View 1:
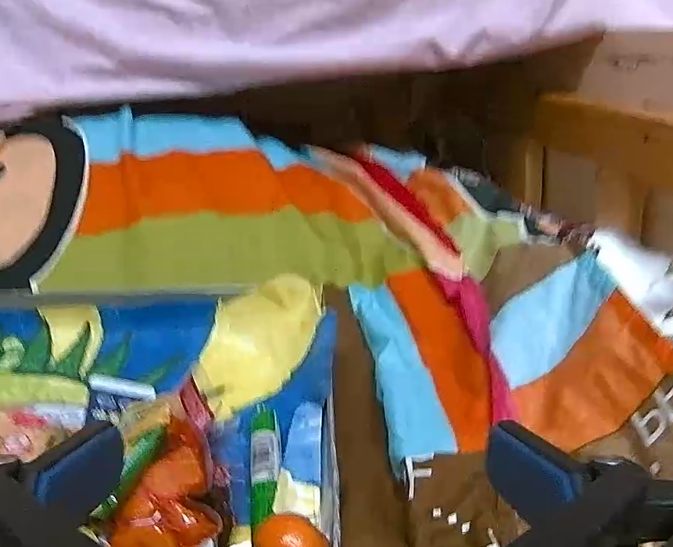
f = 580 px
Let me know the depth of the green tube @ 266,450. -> 316 millimetres
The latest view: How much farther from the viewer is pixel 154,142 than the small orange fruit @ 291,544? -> 317 millimetres
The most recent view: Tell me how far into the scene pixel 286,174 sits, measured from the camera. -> 542 millimetres
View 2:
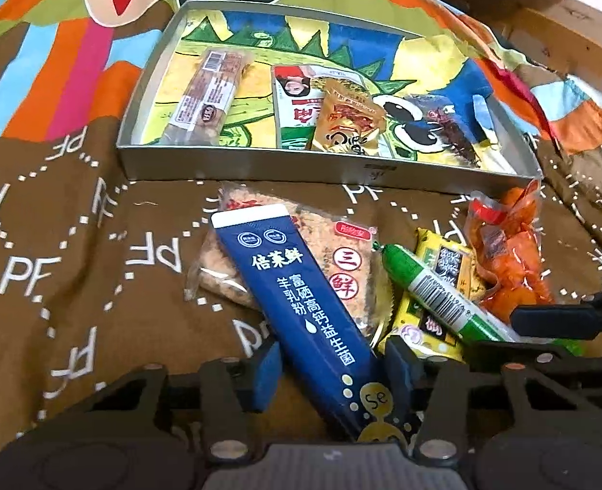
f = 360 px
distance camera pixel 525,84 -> 404 millimetres
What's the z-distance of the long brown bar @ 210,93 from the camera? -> 251 millimetres
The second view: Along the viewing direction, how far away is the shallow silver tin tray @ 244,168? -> 238 millimetres
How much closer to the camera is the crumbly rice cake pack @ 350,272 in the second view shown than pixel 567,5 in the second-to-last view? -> 288 millimetres
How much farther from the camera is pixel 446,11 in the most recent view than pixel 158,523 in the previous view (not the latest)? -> 222 millimetres
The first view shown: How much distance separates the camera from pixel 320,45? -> 549 millimetres
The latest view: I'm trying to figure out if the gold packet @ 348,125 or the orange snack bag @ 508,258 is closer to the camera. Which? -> the orange snack bag
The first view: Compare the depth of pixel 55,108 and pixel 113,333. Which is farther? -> pixel 55,108
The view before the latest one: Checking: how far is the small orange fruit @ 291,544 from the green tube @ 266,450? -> 87 millimetres
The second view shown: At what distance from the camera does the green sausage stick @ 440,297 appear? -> 170 millimetres
